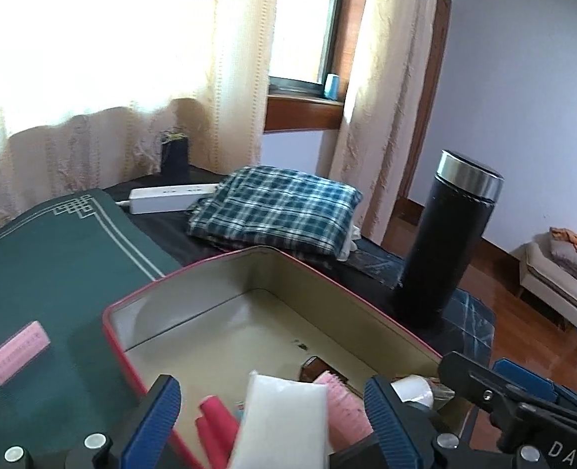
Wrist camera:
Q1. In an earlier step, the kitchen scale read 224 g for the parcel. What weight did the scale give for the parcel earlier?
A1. The scale read 224 g.

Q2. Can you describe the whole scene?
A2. An open bin with a pinkish-red rim holds several small items, and black gripper parts reach in from the bottom of the view. A dark green mat, a plaid cushion, a white box and a tall black cylinder with a silver band are around it. Light curtains, a wood-framed window and a reddish-brown floor are in the background.

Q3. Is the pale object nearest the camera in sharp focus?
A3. No, it's blurry.

Q4. Are the camera and the white packet @ (285, 440) more than 20 cm apart?
A4. no

Q5. How far from the camera would you say the pink roller @ (16, 353) is?
A5. about 17.3 cm

Q6. What's the length of the vector from the point @ (147, 295) to the green mat @ (32, 265)?
A6. about 23.8 cm

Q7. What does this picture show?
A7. A gripper is over an open bin of mixed small items on a table, with curtains and a window behind.

